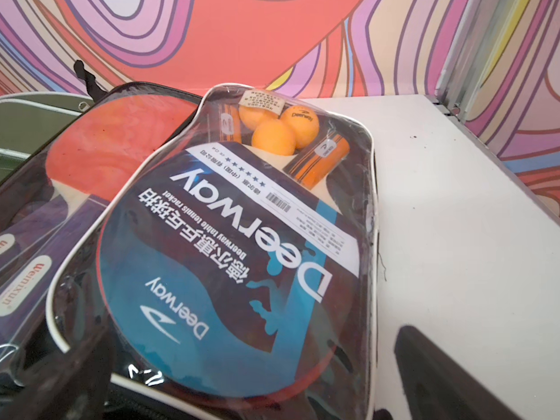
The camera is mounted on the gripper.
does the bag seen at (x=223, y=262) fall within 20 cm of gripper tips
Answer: Yes
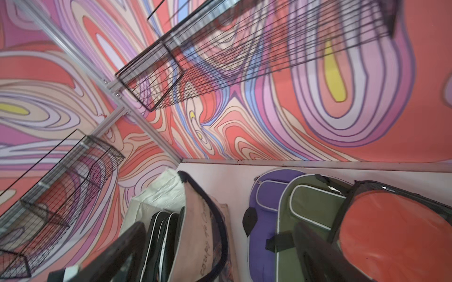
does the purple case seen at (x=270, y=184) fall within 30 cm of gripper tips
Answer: No
